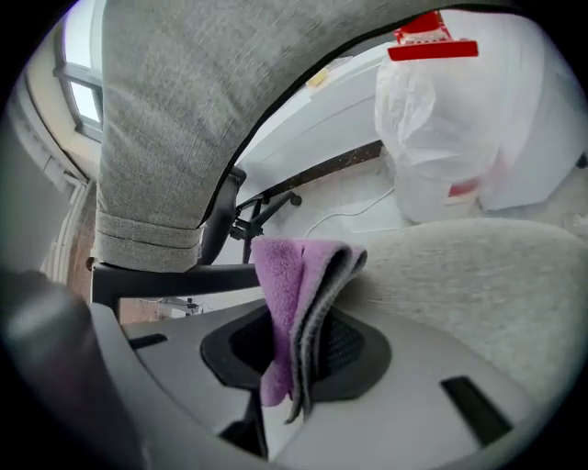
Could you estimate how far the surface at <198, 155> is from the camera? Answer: That's 89 mm.
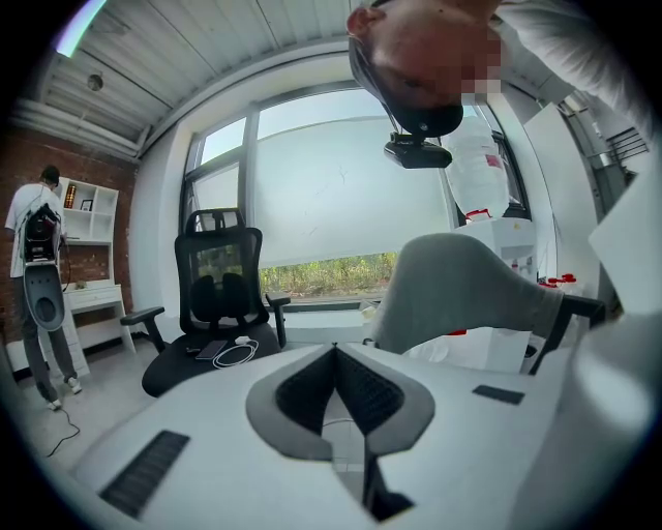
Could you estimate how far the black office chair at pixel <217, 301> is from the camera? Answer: That's 725 mm.
